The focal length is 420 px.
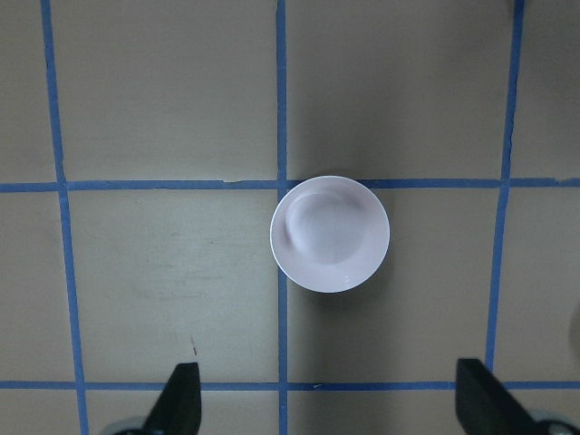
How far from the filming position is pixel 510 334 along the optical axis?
1.580ft

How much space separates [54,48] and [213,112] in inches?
6.88

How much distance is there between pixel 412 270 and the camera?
18.49 inches

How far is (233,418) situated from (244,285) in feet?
0.54

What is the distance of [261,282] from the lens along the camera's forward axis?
47.3cm

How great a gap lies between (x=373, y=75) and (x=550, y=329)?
0.35 metres

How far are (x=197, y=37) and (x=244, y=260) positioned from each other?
23.9 cm

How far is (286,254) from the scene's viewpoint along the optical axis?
44.4 cm

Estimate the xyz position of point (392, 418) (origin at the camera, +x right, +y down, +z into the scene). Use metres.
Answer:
(0.120, 0.237, 0.501)

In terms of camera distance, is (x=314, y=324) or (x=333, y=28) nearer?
(x=333, y=28)

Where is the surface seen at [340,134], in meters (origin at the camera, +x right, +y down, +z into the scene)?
(0.051, -0.090, 0.445)

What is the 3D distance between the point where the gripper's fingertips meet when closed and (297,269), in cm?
28.2

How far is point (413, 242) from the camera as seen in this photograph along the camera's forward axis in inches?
18.27

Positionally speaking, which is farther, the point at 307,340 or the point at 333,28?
the point at 307,340

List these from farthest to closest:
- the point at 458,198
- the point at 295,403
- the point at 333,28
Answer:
the point at 295,403 → the point at 458,198 → the point at 333,28

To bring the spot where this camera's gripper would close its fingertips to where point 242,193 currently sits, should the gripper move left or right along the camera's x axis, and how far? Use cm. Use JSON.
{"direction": "left", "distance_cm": 6.7}

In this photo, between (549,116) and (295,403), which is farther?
(295,403)

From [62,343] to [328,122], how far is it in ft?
1.29

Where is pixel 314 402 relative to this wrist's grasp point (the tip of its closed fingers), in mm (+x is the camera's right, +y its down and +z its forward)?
(14, 160, 338)

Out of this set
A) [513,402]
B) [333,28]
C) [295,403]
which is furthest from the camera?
[295,403]

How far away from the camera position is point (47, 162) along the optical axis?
1.482ft

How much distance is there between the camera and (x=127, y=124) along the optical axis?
445 mm

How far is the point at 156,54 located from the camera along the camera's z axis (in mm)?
432

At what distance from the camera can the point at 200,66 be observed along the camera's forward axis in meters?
0.43

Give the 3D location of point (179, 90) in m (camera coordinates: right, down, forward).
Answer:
(-0.117, -0.135, 0.438)

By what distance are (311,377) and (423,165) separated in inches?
10.77

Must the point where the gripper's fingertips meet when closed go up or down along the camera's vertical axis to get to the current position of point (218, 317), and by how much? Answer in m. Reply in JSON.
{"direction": "down", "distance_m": 0.055}
